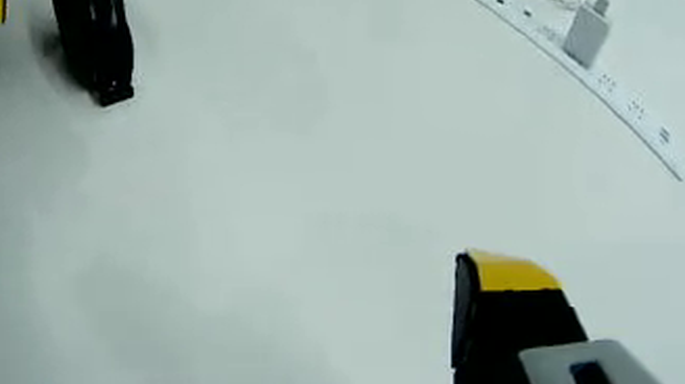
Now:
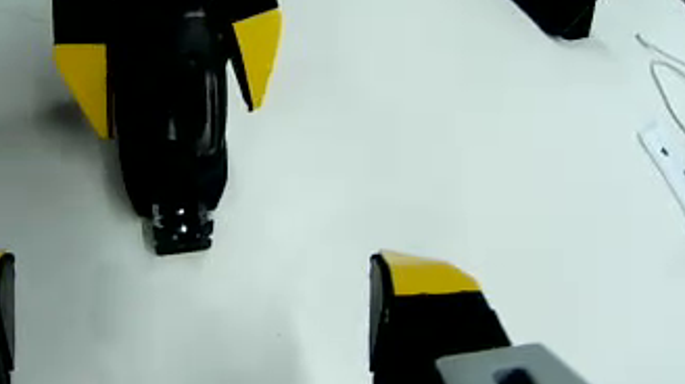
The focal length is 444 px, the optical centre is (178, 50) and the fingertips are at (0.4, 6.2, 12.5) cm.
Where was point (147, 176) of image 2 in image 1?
[84, 57]
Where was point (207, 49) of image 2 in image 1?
out of view
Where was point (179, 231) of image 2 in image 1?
[112, 85]
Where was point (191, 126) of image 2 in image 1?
[104, 9]
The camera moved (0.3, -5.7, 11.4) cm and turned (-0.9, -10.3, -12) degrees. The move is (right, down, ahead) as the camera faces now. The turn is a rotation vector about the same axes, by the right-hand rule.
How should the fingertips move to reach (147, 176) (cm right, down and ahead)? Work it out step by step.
In image 1: (84, 57)
Lens distortion: small
Corrected for the turn = (84, 57) rotated by (0.9, 10.3, 12) degrees = (166, 39)
Disparity in y = 39 - 176 = -137 px
Pixels from centre = 39 - 50 = -11 px
Depth = (focal length × move down - pixels from centre × move ahead) / disparity = (444 × (-5.7) - (-11) × 11.4) / (-137) = (-2530.8 - (-125.4)) / (-137) = -2405.4 / (-137) = 17.6 cm
Right of the camera ≈ -1.3 cm
Down from the camera ≈ 5.1 cm
Offset = (right, down, depth) - fingertips = (-1.3, 5.1, 17.6) - (0.4, 6.2, 12.5) = (-1.7, -1.1, 5.1) cm
Would the fingertips close on that exact spot? no
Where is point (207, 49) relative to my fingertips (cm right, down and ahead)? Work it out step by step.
In image 1: out of view, so can't triangulate
Depth by eye ≈ 16.0 cm
Right of the camera = (x - centre x) × depth / focal length = (207 - 178) × 16.0 / 444 = 1.0 cm
Down from the camera = (y - centre y) × depth / focal length = (49 - 50) × 16.0 / 444 = 0.0 cm
Offset = (right, down, depth) - fingertips = (1.0, 0.0, 16.0) - (0.4, 6.2, 12.5) = (0.6, -6.2, 3.5) cm
Would the fingertips close on that exact spot? no
